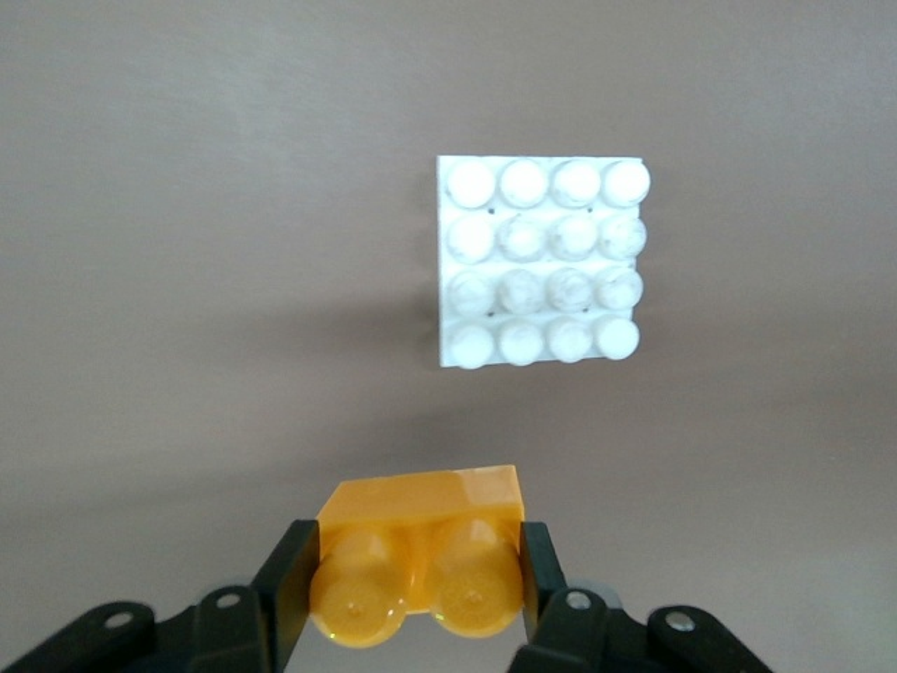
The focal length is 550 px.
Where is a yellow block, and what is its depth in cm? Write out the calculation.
Location: (428, 540)
Opposite edges: (320, 566), (518, 548)
Span in pixels = sqrt((518 - 320)^2 + (566 - 548)^2) = 199 px
True span: about 5.2 cm
Distance = focal length * true span / span in pixels = 550 * 5.2 / 199 = 14.4 cm
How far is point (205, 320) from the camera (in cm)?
32.0
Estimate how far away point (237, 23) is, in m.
0.29
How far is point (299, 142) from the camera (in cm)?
30.6
